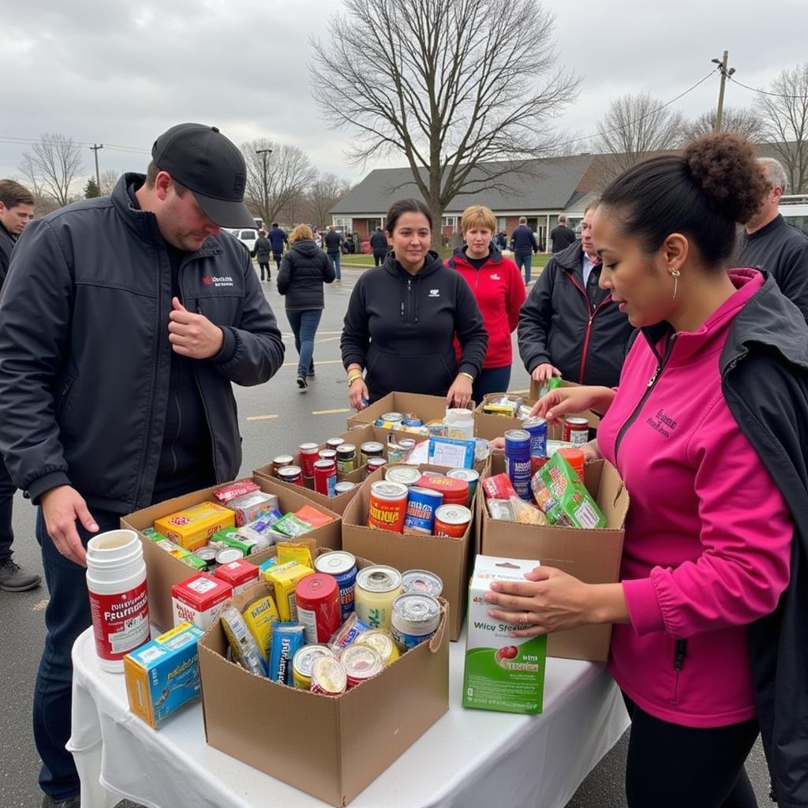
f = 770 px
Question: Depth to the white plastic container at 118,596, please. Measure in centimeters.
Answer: 121.6 centimeters

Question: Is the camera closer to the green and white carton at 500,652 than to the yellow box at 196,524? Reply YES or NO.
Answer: YES

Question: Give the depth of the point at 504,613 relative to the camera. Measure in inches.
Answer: 44.4 inches

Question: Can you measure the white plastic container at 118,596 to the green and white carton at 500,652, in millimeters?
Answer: 600 millimeters

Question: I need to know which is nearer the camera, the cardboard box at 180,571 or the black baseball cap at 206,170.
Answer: the cardboard box

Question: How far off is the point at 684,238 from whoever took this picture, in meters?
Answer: 1.159 meters

